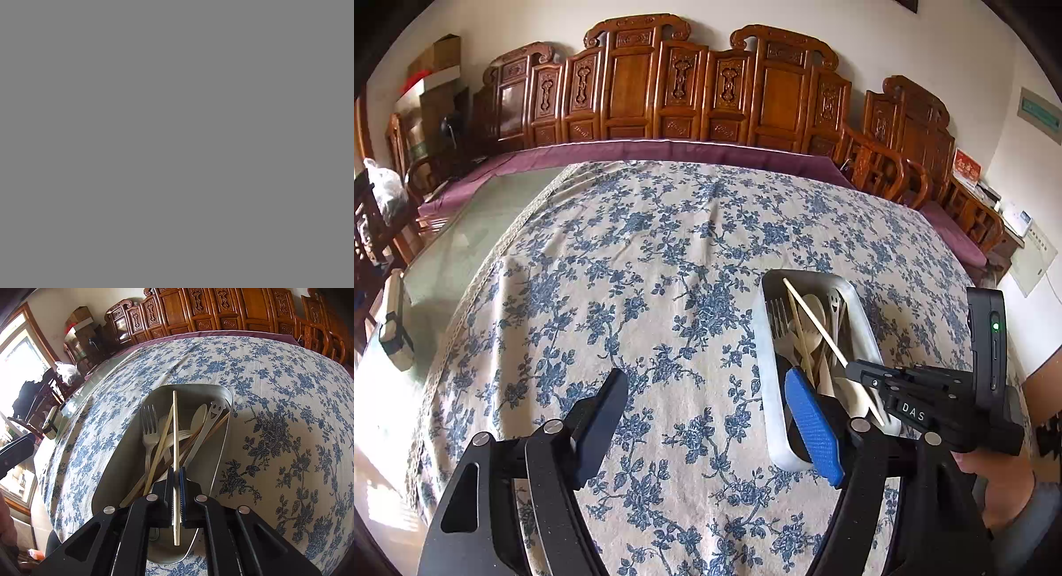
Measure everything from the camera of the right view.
The real-world distance between the point at <906, 447> and the point at <535, 221> is approximately 556 millimetres.
In this photo, of the point at <814, 83> and the metal tray at <768, 399>, the more distant one is the point at <814, 83>.
The camera is separated from the point at <717, 489> by 196 millimetres.
Of the point at <481, 284> and the point at <906, 447>, the one nearer the lens is the point at <906, 447>.
The straight-line distance between the point at <814, 83> and the metal tray at <768, 399> is 1372 millimetres.
